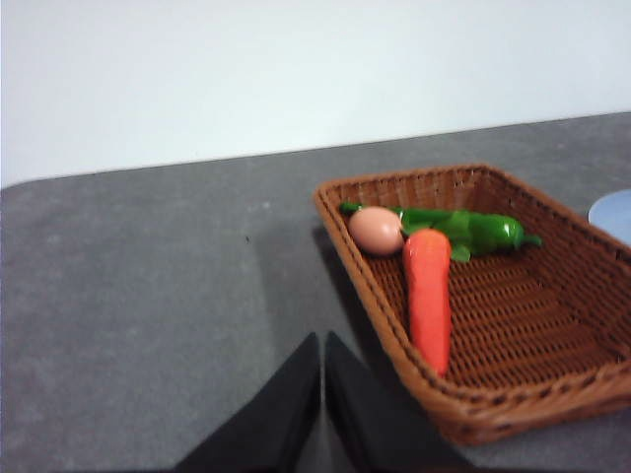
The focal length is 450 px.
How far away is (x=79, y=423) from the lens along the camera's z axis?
28.9 centimetres

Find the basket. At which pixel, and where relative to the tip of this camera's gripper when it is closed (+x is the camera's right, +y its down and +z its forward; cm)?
(552,404), offset (10.4, 4.7, 8.3)

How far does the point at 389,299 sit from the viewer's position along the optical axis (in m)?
0.366

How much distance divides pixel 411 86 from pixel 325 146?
171mm

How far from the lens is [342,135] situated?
29.85 inches

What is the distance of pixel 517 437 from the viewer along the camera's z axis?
26.2cm

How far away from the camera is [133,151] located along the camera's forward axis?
701mm

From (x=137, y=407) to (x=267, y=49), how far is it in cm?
53.8

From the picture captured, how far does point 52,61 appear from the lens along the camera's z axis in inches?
24.32

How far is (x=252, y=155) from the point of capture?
29.26 inches

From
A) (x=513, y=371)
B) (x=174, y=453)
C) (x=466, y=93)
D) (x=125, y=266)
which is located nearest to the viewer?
(x=174, y=453)

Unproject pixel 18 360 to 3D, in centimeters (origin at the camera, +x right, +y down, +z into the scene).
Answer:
(-23.3, 9.4, 34.4)

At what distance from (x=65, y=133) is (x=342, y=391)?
72.1 cm

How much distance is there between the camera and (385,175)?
46.7 centimetres

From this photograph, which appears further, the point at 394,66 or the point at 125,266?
the point at 394,66

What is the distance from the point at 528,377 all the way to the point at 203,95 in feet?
1.926

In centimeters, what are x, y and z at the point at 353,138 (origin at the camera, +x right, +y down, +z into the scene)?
(5.2, -16.9, 76.4)

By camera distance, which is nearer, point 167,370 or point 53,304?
point 167,370
